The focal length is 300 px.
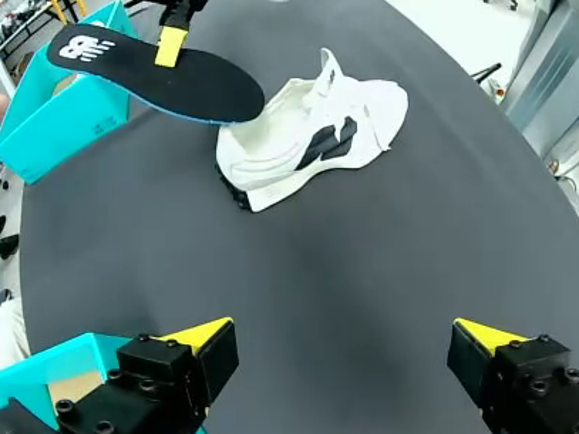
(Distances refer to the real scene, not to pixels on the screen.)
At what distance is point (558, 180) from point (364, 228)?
1.042 m

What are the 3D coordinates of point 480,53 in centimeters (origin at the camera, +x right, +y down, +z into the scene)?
(125.9, -114.7, 153.4)

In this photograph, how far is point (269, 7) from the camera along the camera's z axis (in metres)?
0.619

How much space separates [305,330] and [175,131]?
375 millimetres

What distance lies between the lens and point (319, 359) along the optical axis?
1.047ft

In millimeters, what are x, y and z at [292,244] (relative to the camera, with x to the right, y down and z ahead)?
(3, 34, 377)

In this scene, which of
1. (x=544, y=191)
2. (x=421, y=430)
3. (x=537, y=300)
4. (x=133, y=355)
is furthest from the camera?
(x=544, y=191)

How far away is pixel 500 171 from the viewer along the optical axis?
38.4cm

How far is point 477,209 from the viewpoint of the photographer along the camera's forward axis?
14.38 inches

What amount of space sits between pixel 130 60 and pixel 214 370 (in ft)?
0.940

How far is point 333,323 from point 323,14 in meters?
0.645

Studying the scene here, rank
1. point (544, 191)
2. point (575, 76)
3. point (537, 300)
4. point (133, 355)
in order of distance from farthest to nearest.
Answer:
point (575, 76), point (544, 191), point (537, 300), point (133, 355)

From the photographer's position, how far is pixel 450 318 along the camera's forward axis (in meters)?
0.316

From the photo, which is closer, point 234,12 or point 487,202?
point 487,202

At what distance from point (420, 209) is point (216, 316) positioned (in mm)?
298

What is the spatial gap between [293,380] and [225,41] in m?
0.638

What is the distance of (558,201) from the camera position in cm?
35.2

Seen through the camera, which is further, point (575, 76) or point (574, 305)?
point (575, 76)

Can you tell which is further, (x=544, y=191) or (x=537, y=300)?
(x=544, y=191)

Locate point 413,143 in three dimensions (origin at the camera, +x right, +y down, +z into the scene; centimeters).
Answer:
(18.5, -11.3, 41.8)

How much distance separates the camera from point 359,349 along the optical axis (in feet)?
1.043

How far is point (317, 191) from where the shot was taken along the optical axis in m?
0.402

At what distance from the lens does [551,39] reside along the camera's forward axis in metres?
0.415
